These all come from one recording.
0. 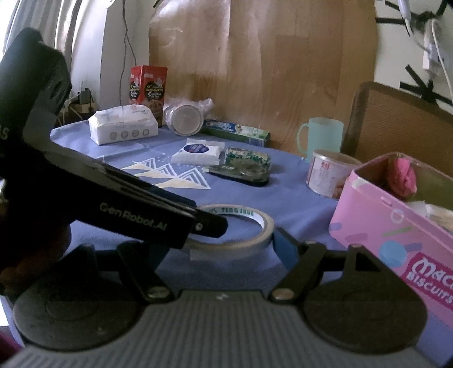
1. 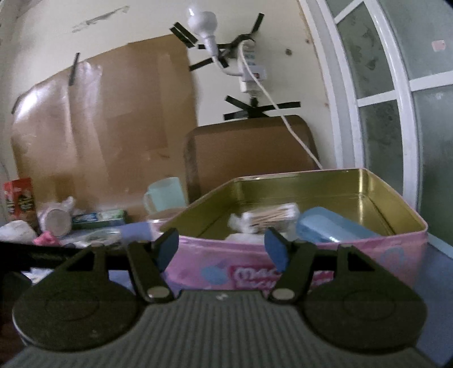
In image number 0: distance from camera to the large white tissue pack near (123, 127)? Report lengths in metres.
0.424

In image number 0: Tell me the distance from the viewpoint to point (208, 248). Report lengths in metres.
0.124

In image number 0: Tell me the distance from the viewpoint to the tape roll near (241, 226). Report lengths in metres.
0.192

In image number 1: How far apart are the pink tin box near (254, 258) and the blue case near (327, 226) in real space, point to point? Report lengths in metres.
0.102

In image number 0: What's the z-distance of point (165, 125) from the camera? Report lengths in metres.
0.610

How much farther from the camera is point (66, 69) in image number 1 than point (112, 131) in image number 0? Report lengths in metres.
0.102

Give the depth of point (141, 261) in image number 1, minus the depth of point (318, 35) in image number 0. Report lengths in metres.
-0.319

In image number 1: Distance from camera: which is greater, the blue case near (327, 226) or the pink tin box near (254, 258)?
blue case

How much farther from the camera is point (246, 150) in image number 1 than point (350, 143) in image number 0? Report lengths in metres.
0.122

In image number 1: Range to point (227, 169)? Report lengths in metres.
0.551

